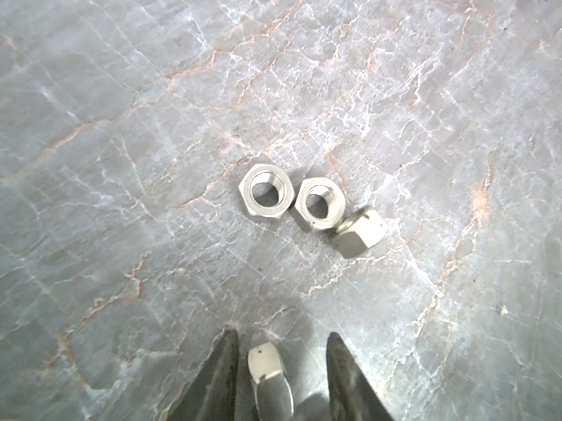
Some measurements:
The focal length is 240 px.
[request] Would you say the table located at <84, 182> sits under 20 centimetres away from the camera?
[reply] Yes.
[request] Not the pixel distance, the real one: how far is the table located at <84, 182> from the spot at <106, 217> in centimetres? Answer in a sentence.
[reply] The straight-line distance between the table located at <84, 182> and the spot at <106, 217> is 1.7 centimetres.
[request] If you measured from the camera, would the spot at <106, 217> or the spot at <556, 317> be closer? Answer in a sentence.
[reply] For the spot at <106, 217> versus the spot at <556, 317>, closer to the camera is the spot at <106, 217>.
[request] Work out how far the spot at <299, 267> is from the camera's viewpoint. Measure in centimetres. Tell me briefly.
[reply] The depth at the spot at <299, 267> is 11.1 centimetres.
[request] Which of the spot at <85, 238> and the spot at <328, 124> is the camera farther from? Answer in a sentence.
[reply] Between the spot at <85, 238> and the spot at <328, 124>, the greater distance from the camera belongs to the spot at <328, 124>.
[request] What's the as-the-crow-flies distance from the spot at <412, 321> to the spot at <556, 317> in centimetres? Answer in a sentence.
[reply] Measured point to point, the spot at <412, 321> and the spot at <556, 317> are 9.8 centimetres apart.
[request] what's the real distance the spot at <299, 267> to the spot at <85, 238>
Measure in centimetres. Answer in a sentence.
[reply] Taking depth into account, the spot at <299, 267> and the spot at <85, 238> are 9.1 centimetres apart.
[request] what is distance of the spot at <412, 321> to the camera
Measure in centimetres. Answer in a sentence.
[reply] Looking through the camera, the spot at <412, 321> is about 11.8 centimetres away.
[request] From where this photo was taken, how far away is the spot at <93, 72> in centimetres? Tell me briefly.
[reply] The spot at <93, 72> sits 10.9 centimetres from the camera.
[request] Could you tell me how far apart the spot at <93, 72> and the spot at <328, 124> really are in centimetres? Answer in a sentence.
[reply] The real-world distance between the spot at <93, 72> and the spot at <328, 124> is approximately 11.8 centimetres.
